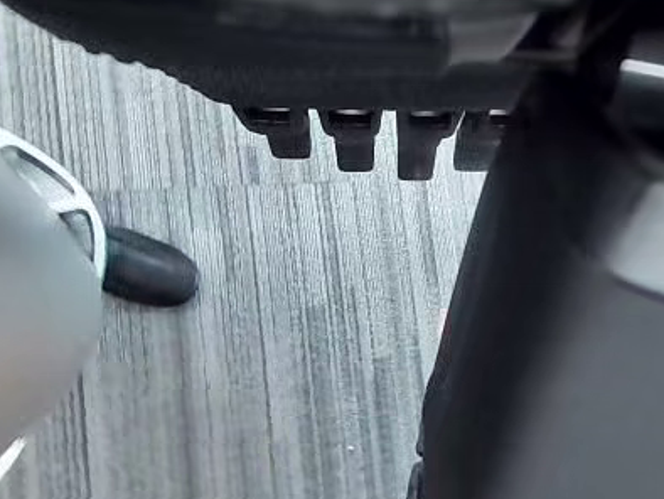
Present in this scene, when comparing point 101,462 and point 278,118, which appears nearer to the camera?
point 278,118

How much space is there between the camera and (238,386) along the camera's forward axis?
0.592 meters

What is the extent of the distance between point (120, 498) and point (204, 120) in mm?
415

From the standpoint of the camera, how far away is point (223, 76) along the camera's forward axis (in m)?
0.069

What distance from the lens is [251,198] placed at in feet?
2.009

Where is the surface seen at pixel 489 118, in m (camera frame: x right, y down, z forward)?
(0.031, -0.026, 0.095)

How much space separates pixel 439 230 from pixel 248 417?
0.325m

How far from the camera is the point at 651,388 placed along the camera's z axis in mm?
47

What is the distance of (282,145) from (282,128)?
17 mm

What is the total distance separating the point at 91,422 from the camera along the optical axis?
1.839ft

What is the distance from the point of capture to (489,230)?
0.061 meters

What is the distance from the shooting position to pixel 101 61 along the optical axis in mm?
590

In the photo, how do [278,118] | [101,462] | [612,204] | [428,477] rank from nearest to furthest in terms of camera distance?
[612,204], [428,477], [278,118], [101,462]

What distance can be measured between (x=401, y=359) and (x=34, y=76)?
522mm

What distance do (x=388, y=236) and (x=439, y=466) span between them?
576 mm

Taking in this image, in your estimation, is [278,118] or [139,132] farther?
[139,132]

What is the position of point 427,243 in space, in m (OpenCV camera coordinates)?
(0.126, -0.007, 0.654)

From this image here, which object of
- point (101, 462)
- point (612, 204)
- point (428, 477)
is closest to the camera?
point (612, 204)

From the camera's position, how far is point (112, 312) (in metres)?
0.572

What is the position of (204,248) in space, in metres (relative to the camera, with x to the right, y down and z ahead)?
(-0.143, -0.001, 0.597)

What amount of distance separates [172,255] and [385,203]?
0.260 meters

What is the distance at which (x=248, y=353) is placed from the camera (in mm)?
597

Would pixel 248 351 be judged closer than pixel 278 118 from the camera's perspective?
No
